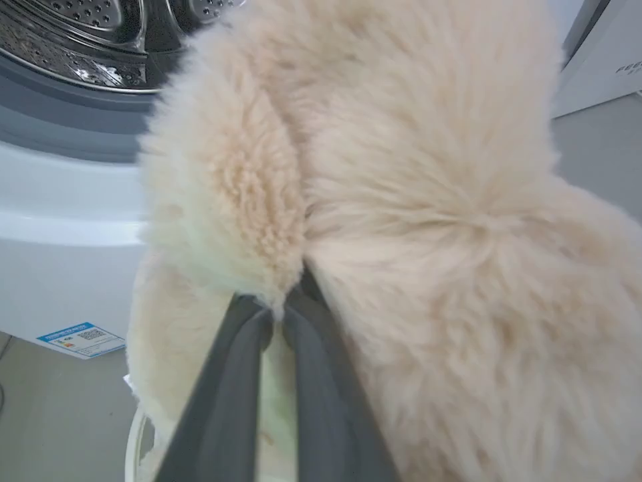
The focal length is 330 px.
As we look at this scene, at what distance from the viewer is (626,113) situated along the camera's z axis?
700mm

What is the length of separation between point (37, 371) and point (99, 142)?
1.601 feet

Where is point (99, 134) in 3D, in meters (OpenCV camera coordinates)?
(-0.162, -0.077, 0.219)

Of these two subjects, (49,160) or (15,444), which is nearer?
(49,160)

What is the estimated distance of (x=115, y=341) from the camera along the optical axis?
0.44m

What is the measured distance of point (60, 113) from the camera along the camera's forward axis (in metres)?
0.21

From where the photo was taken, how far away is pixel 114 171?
246mm

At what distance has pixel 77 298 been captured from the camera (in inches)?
12.83

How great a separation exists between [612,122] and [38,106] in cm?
93.4

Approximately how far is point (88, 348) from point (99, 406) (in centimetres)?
9.8

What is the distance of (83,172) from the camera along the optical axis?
0.774 ft

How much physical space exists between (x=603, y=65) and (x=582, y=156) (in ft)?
0.53

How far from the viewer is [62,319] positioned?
1.138 ft

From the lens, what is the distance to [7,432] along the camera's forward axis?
43.4 centimetres

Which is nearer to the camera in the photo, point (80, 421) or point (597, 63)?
point (80, 421)

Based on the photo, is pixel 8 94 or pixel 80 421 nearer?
pixel 8 94

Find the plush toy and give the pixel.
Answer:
[429, 201]

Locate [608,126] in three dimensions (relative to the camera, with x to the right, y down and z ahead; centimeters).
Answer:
(57.4, -23.0, 68.4)
